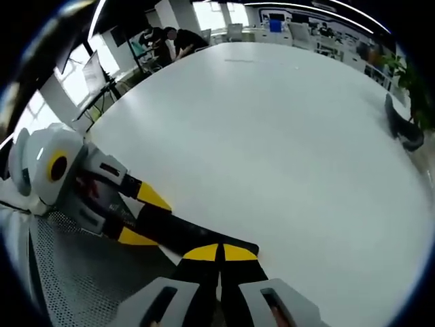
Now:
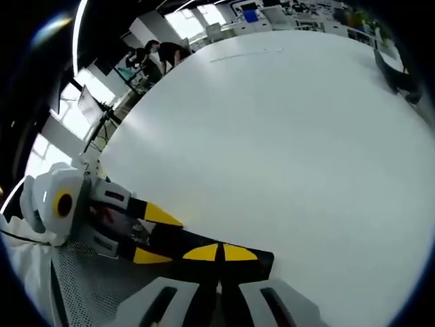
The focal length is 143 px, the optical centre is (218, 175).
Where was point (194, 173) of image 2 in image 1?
[188, 164]
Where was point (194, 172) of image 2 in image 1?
[187, 163]
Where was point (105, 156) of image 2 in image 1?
[96, 128]
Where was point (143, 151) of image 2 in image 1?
[138, 131]
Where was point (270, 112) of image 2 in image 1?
[272, 123]
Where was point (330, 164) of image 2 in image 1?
[317, 184]
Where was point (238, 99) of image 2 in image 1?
[244, 104]
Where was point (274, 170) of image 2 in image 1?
[266, 178]
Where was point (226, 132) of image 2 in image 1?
[227, 132]
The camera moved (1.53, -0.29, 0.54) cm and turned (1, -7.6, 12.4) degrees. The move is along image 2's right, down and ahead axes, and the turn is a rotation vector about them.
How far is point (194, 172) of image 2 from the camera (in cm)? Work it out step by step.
In image 1: (187, 163)
Lens distortion: small
Without the rotation = (187, 163) rotated by (-1, 7.6, -12.4) degrees = (205, 170)
Disparity in x = 205 - 194 = 11 px
Pixels from centre = 205 - 218 = -13 px
Depth = (focal length * move right - pixels from centre * move ahead) / disparity = (143 * 1.53 - (-13) * 0.54) / 11 = (218.79 - (-7.02)) / 11 = 225.81 / 11 = 20.5 cm
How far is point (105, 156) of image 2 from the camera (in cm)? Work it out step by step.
In image 1: (96, 128)
Lens distortion: too large to triangulate
Depth ~ 50.8 cm
